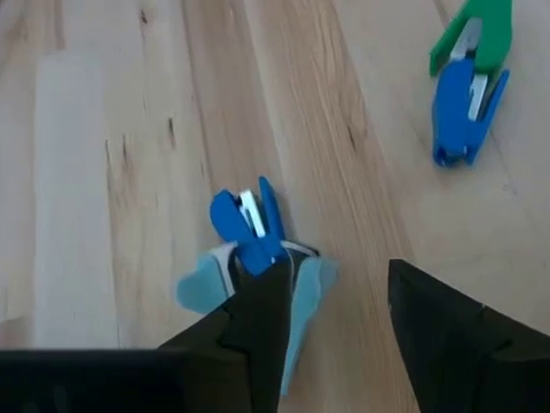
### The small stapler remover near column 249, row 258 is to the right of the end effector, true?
no

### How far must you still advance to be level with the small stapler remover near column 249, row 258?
Looks like 2.8 cm.

